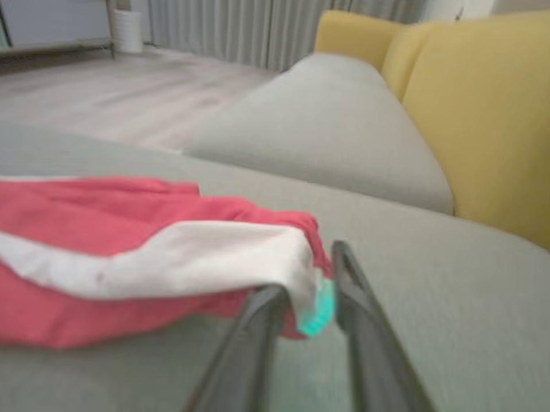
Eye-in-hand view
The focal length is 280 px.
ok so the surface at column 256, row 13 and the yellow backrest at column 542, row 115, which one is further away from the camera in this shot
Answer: the surface at column 256, row 13
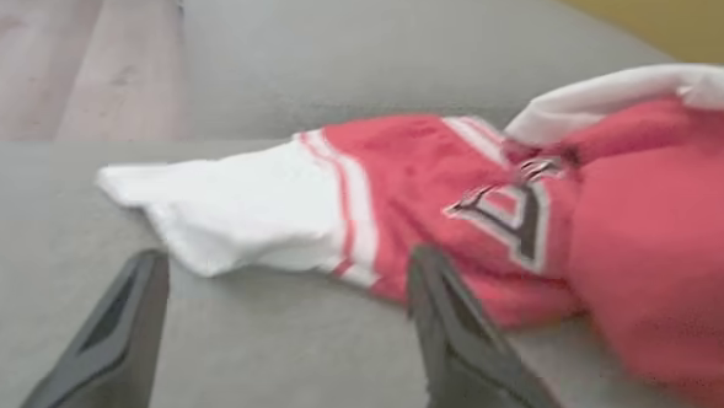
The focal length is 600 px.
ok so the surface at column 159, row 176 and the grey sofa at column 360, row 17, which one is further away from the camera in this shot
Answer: the grey sofa at column 360, row 17
